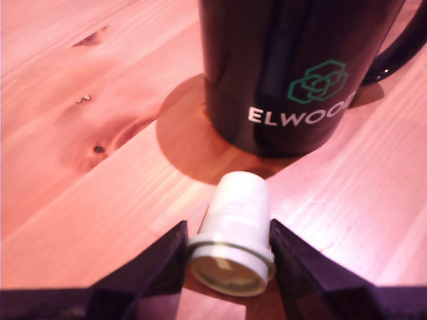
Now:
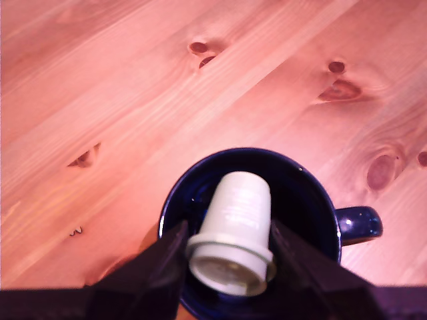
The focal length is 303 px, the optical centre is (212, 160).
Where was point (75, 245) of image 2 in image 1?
[83, 111]
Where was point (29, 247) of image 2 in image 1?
[28, 116]
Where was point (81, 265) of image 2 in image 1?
[91, 129]
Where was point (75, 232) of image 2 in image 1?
[83, 99]
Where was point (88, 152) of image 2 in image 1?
[95, 33]
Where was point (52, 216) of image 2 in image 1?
[55, 88]
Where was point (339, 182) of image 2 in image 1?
hidden
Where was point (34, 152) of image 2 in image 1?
[35, 38]
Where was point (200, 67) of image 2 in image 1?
out of view
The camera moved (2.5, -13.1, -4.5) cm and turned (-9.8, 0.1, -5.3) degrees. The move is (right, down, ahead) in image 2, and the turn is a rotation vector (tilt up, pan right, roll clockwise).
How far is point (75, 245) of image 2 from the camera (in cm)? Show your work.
Match in image 1: (83, 111)
Lens distortion: small
Corrected for the turn = (83, 111) rotated by (9.8, -0.1, 5.3) degrees = (84, 43)
Disparity in y = 43 - 245 = -202 px
Pixels from centre = 43 - 160 = -117 px
Depth = (focal length * move down - pixels from centre * move ahead) / disparity = (303 * (-13.1) - (-117) * (-4.5)) / (-202) = (-3969.3 - 526.5) / (-202) = -4495.8 / (-202) = 22.3 cm
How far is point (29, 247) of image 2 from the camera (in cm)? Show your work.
Match in image 1: (28, 116)
Lens distortion: small
Corrected for the turn = (28, 116) rotated by (9.8, -0.1, 5.3) degrees = (26, 43)
Disparity in y = 43 - 247 = -204 px
Pixels from centre = 43 - 160 = -117 px
Depth = (focal length * move down - pixels from centre * move ahead) / disparity = (303 * (-13.1) - (-117) * (-4.5)) / (-204) = (-3969.3 - 526.5) / (-204) = -4495.8 / (-204) = 22.0 cm
